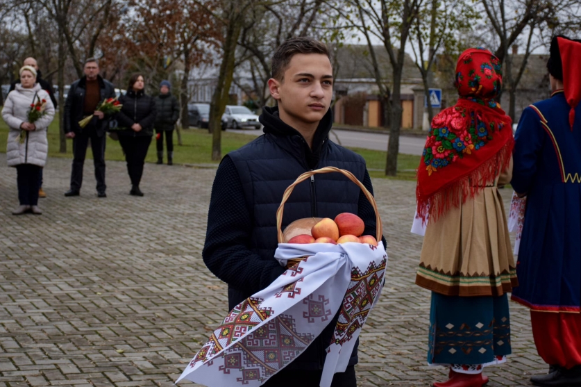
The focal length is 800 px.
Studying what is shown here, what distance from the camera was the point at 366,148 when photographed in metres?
34.3

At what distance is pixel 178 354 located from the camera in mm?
5391

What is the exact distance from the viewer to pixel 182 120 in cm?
4744

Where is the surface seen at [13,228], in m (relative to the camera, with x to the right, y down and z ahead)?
(-3.53, 0.45, 10.24)

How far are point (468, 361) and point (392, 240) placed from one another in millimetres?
5813

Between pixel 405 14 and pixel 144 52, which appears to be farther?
pixel 144 52

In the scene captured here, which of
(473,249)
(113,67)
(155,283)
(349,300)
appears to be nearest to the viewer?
(349,300)

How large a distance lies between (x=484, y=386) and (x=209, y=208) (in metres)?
2.90

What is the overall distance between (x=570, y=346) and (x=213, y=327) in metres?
2.58

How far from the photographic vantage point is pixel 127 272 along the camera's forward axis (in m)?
8.03

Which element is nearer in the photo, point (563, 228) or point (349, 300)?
point (349, 300)

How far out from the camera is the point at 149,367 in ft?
16.7

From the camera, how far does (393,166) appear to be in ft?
68.2

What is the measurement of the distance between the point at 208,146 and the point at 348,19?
11369 millimetres

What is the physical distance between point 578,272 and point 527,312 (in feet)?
7.08

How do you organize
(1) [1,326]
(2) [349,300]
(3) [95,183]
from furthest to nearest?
(3) [95,183], (1) [1,326], (2) [349,300]

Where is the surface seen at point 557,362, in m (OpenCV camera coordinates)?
(1.69, 1.07, 5.08)

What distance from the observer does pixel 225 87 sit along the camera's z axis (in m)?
23.4

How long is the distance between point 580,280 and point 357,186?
2.70 metres

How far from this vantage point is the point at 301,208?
9.25 ft

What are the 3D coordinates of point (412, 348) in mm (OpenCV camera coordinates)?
(890, 1128, 5851)

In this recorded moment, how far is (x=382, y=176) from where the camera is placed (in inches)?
811

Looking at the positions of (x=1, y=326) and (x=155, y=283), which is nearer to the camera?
(x=1, y=326)
